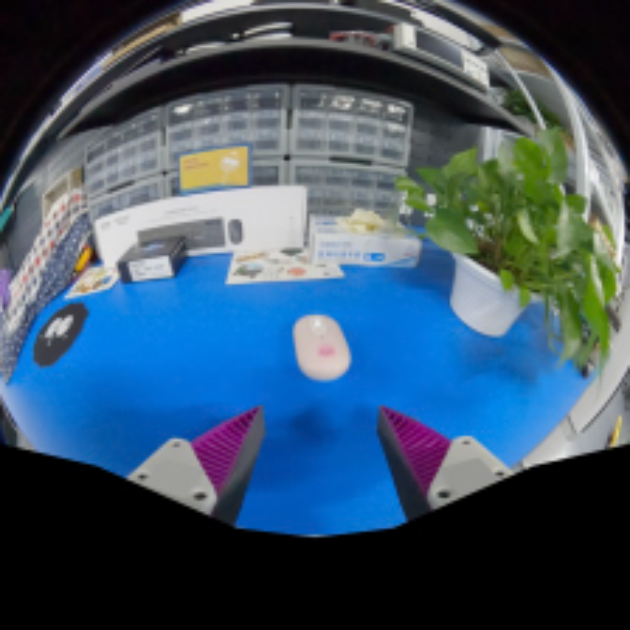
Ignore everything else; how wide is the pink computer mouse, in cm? 6.0
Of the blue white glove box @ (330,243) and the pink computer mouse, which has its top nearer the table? pink computer mouse
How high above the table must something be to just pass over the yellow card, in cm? 22.5
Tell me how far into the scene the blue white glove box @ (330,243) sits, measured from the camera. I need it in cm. 44.7
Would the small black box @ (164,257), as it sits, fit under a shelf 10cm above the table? Yes
